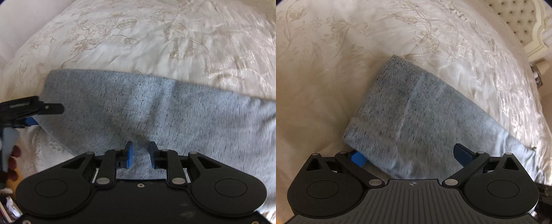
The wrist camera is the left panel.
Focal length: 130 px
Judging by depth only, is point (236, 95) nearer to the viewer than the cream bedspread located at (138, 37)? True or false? true
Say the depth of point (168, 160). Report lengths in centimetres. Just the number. 8.1
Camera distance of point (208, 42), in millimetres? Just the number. 207
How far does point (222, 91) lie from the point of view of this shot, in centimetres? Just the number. 16.8
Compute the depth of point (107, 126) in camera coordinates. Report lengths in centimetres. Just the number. 16.4
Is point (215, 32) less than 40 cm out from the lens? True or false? true
